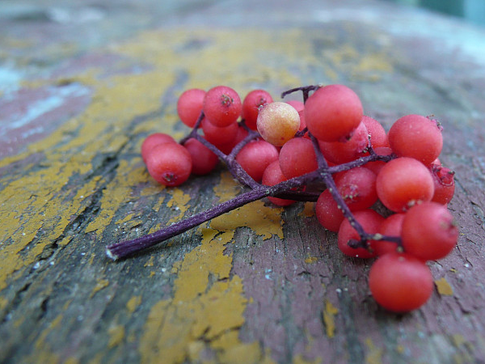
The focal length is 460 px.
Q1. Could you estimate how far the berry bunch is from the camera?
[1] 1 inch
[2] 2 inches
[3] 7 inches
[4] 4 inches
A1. [2]

